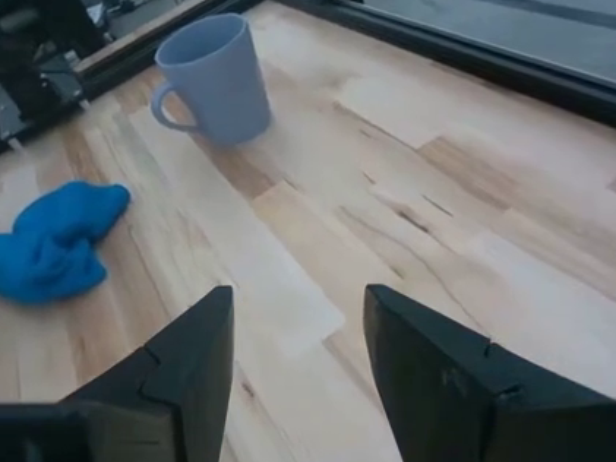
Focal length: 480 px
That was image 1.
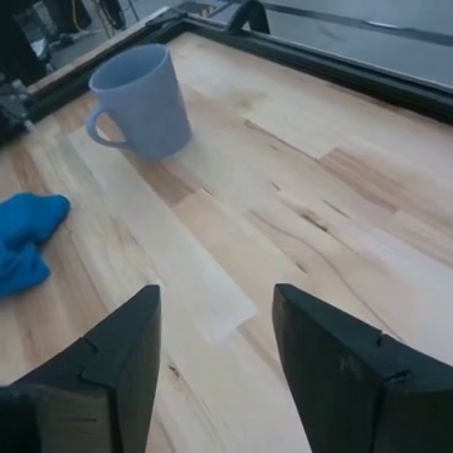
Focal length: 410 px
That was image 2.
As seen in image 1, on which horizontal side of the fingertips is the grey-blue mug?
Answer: left
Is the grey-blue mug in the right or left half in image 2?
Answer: left
